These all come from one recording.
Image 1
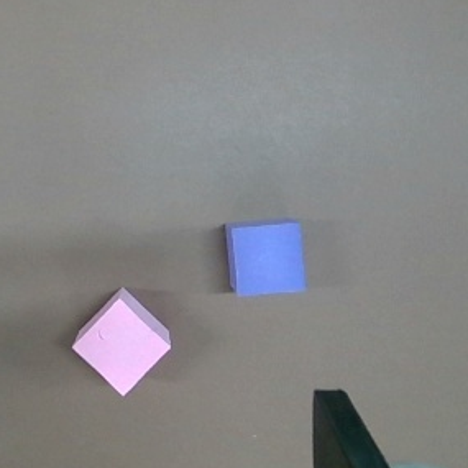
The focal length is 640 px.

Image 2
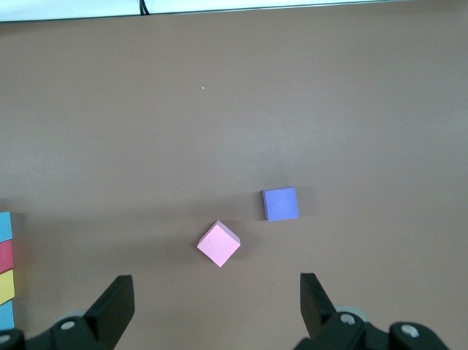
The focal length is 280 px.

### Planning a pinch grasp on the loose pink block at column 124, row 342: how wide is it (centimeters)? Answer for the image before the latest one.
6.8 centimetres

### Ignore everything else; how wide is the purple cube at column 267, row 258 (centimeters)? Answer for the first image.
6.6 centimetres

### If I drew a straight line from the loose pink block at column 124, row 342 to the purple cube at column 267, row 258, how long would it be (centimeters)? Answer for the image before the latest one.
14.2 centimetres

